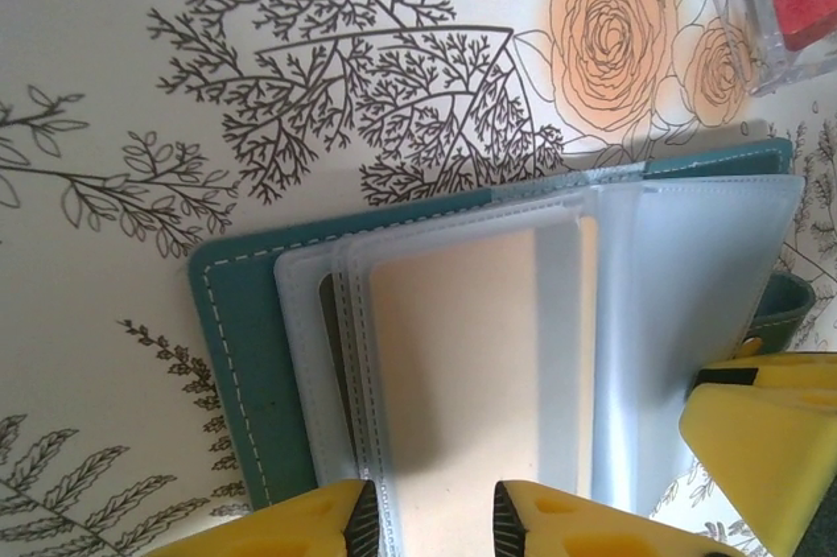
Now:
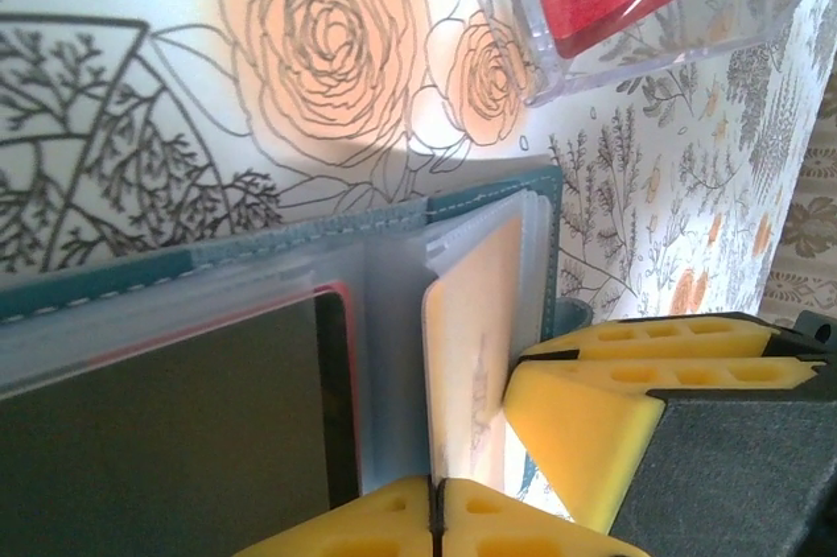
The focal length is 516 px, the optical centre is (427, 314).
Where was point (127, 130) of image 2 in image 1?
[493, 91]
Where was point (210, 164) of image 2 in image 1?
[529, 117]
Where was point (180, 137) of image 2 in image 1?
[517, 99]
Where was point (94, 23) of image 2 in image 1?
[489, 29]
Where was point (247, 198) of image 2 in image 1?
[545, 144]
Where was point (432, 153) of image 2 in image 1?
[668, 128]
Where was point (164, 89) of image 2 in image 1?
[514, 68]
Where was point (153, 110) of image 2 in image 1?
[507, 81]
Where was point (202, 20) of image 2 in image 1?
[539, 27]
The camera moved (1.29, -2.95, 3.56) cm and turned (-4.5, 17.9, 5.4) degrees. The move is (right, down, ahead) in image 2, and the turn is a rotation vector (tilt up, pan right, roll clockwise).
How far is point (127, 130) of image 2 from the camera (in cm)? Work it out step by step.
Match in image 1: (493, 91)
Lens distortion: small
Corrected for the turn = (493, 91) rotated by (4.5, -17.9, -5.4) degrees = (305, 39)
Parallax in x = 305 - 127 = 178 px
Pixels from centre = 305 - 427 = -122 px
Depth = (focal length * move right - pixels from centre * move ahead) / parallax = (516 * 1.29 - (-122) * 3.56) / 178 = (665.64 - (-434.32)) / 178 = 1099.96 / 178 = 6.2 cm
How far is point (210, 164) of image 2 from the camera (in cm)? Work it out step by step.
Match in image 1: (529, 117)
Lens distortion: small
Corrected for the turn = (529, 117) rotated by (4.5, -17.9, -5.4) degrees = (346, 69)
Parallax in x = 346 - 210 = 136 px
Pixels from centre = 346 - 427 = -81 px
Depth = (focal length * move right - pixels from centre * move ahead) / parallax = (516 * 1.29 - (-81) * 3.56) / 136 = (665.64 - (-288.36)) / 136 = 954 / 136 = 7.0 cm
